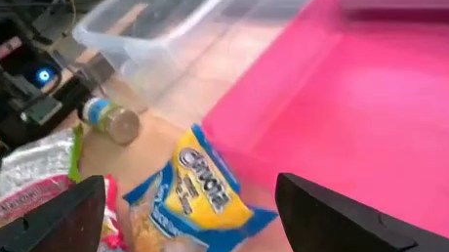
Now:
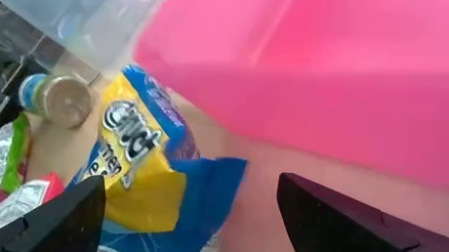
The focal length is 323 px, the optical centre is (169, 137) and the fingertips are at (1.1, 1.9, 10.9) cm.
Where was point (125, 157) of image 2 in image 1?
[201, 189]
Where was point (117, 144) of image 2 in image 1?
[195, 180]
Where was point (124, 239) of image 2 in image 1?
[198, 233]
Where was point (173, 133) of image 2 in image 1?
[233, 185]
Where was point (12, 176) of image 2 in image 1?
[75, 170]
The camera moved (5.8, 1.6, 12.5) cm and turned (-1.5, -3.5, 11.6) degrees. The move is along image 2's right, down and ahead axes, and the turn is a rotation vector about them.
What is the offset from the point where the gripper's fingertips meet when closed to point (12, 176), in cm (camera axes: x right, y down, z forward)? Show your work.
In image 1: (75, 170)
Lens distortion: small
With the camera's turn undone = (75, 170) rotated by (1.5, 3.5, -11.6) degrees = (104, 177)
Shift in x = 104 - 12 = 92 px
Pixels from centre = 104 - 169 = -65 px
Depth = (focal length * move right - pixels from centre * move ahead) / shift = (323 * 5.8 - (-65) * 12.5) / 92 = (1873.4 - (-812.5)) / 92 = 2685.9 / 92 = 29.2 cm
Right of the camera ~ -14.3 cm
Down from the camera ~ 3.5 cm
Offset = (right, down, depth) - fingertips = (-14.3, 3.5, 29.2) - (1.1, 1.9, 10.9) = (-15.4, 1.6, 18.3) cm
Between the fingers? no
